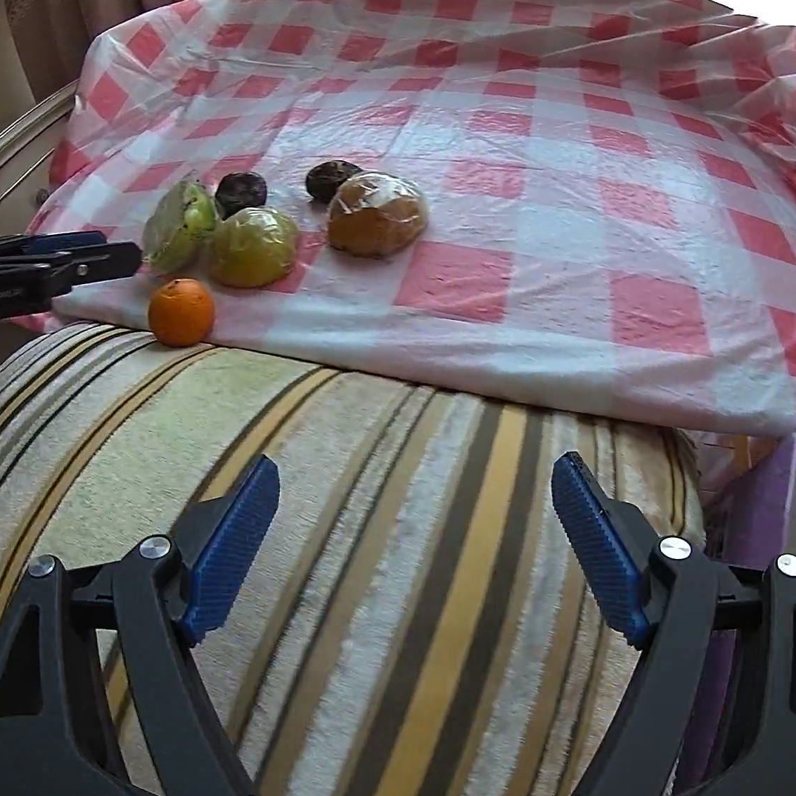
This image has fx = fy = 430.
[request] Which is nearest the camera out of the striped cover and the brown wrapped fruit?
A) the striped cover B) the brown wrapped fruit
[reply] A)
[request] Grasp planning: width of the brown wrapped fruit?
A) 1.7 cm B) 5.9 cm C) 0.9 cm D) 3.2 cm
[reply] B)
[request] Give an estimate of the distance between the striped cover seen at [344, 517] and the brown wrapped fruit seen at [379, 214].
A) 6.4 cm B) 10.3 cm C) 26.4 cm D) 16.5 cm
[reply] D)
